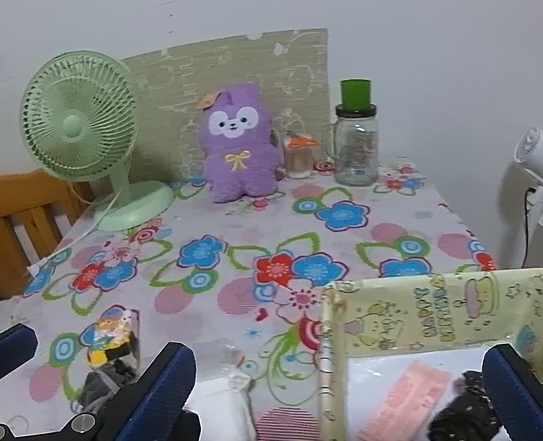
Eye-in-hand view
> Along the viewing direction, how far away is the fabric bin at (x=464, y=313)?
approx. 26.6 centimeters
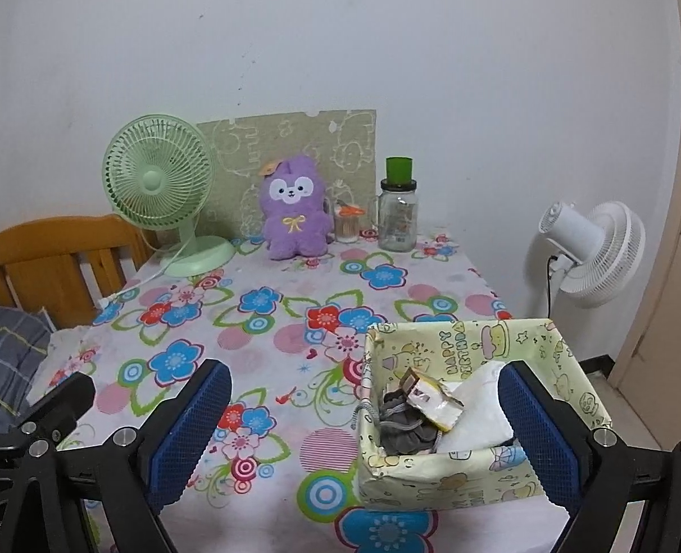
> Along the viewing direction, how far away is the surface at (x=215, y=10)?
approx. 56.9 centimeters
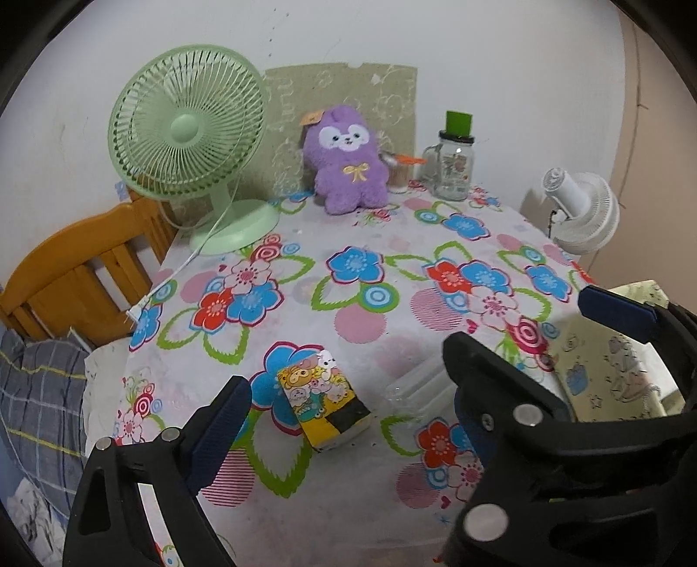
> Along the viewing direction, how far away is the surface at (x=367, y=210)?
approx. 47.3 centimeters
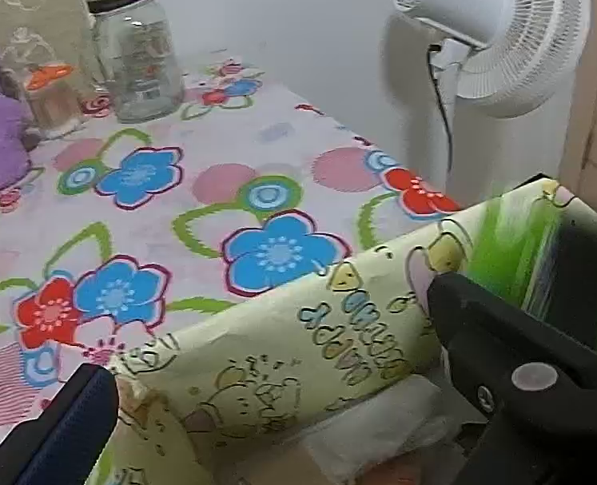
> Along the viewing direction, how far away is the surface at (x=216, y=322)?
approx. 16.3 centimeters
